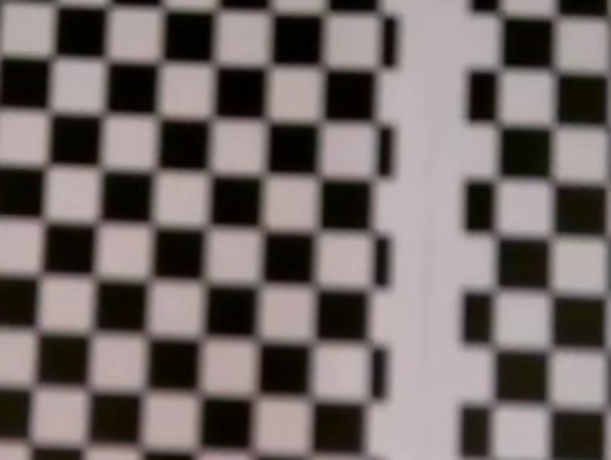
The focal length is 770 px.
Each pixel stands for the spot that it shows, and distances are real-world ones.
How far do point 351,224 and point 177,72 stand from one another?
0.03 metres

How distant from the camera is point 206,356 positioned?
0.306 feet

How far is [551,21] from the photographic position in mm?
106

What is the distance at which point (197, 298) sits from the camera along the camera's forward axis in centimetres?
9.4

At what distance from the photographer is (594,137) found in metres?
0.10

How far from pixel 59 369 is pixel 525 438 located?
57 mm

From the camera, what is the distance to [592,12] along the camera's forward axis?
10.7cm

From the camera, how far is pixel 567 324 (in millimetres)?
99

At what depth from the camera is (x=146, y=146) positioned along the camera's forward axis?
0.10 meters

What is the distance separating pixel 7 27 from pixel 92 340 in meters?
0.04

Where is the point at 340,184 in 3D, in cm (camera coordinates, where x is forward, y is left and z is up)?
(9.9, -0.4, 0.6)

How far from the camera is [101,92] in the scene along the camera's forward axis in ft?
0.32

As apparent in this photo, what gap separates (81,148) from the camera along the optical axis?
0.10m

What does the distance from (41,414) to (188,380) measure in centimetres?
1.8

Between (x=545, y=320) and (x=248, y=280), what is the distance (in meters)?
0.04

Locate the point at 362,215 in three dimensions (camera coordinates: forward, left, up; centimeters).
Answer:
(9.9, -0.7, 0.2)

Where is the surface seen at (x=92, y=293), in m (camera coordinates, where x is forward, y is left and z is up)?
(0.093, 0.026, -0.008)

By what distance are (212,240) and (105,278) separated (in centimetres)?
1.4
